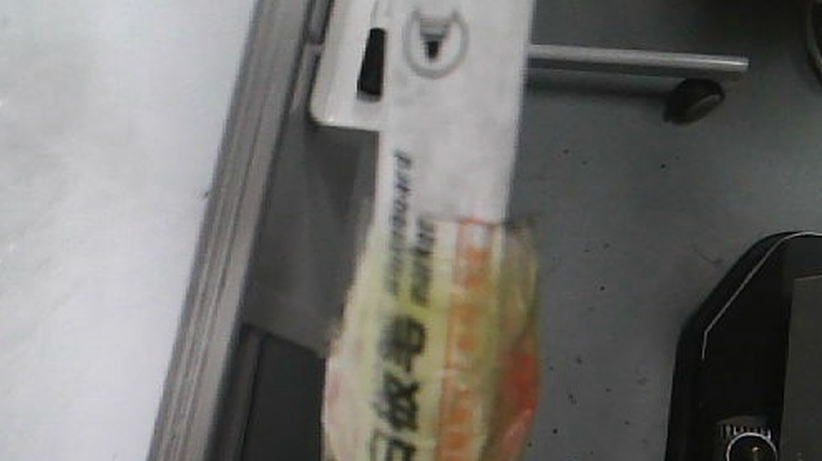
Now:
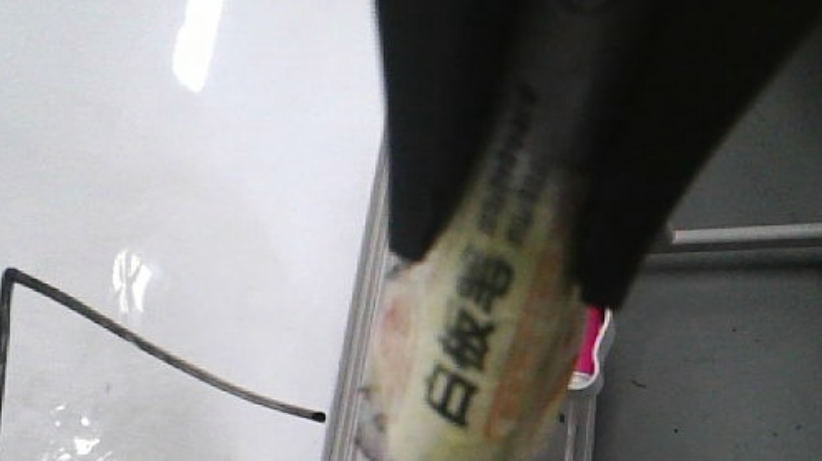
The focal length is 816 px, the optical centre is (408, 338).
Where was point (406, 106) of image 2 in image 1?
moved
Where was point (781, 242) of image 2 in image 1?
[620, 68]
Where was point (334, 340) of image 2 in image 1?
[236, 21]
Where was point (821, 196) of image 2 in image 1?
[661, 28]
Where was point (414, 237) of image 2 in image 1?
moved
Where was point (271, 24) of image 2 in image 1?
out of view
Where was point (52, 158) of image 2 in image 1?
out of view
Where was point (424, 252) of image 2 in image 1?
moved
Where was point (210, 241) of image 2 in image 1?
out of view
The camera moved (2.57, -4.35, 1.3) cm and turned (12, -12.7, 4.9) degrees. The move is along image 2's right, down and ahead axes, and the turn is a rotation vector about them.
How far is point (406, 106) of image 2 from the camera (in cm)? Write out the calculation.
Match in image 1: it moved, so can't triangulate
Depth: about 8.1 cm
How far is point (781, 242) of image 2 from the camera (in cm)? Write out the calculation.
Match in image 1: (620, 68)
Lens distortion: small
With the camera's turn undone = (620, 68) rotated by (-12, 12.7, -4.9) degrees = (794, 209)
Disparity in y = 209 - 242 = -33 px
Pixels from centre = 209 - 338 = -129 px
Depth = (focal length * move down - pixels from centre * move ahead) / disparity = (816 * (-4.35) - (-129) * 1.3) / (-33) = (-3549.6 - (-167.7)) / (-33) = -3381.9 / (-33) = 102.5 cm
